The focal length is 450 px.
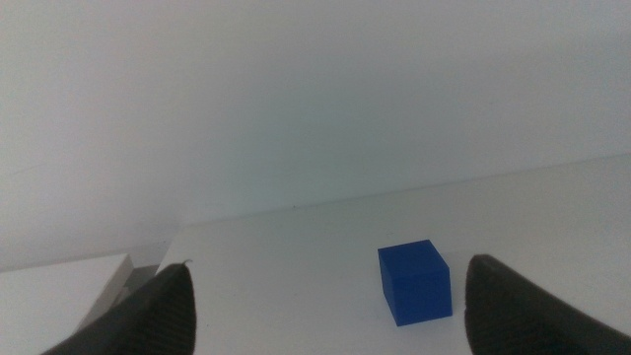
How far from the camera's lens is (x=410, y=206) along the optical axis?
0.602m

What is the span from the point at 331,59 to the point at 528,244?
0.320 metres

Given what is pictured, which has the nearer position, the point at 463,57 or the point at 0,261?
the point at 463,57

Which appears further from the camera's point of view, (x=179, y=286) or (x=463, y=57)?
(x=463, y=57)

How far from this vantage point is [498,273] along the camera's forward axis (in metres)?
0.102

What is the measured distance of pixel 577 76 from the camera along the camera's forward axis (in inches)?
23.50

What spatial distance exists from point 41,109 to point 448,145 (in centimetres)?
54.9

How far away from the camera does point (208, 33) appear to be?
561mm

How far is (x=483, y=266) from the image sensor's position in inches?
4.21

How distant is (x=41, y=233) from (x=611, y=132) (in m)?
0.829

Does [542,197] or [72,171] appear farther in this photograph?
[72,171]

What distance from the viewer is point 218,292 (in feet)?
1.614

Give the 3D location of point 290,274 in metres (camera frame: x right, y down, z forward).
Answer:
(-0.028, 0.109, 0.500)

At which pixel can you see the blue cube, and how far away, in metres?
(416, 282), 0.375 metres

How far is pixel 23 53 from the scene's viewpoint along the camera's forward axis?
0.562m

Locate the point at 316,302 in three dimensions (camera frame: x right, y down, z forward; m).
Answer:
(0.002, 0.125, 0.448)

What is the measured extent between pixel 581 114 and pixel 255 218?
47.5 cm

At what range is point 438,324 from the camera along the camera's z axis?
392mm
